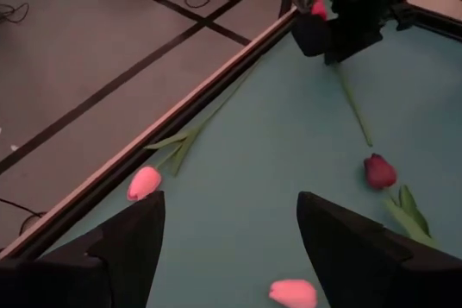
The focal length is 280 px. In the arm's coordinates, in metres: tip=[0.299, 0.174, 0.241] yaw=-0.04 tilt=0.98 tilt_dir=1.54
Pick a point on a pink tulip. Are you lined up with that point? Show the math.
Pink tulip: pixel (145, 183)
Going straight down, the gripper lands at: (222, 305)
Error right in the picture: about -0.097 m
Error up in the picture: about 0.136 m
Picture right, in the arm's axes = (cos(yaw), sin(yaw)) = (cos(-0.04), sin(-0.04)) = (0.999, -0.040)
Picture up, in the arm's axes = (-sin(yaw), cos(yaw)) = (0.040, 0.999)
Move = error right * picture right + error up * picture up = -0.097 * (0.999, -0.040) + 0.136 * (0.040, 0.999) = (-0.091, 0.140) m
New position = tip + move = (0.299, 0.174) + (-0.091, 0.140) = (0.208, 0.314) m
Length of the move = sqrt((-0.091)^2 + 0.140^2) = 0.167 m
Lined up (within 0.02 m)? 0.167 >= 0.02, so no
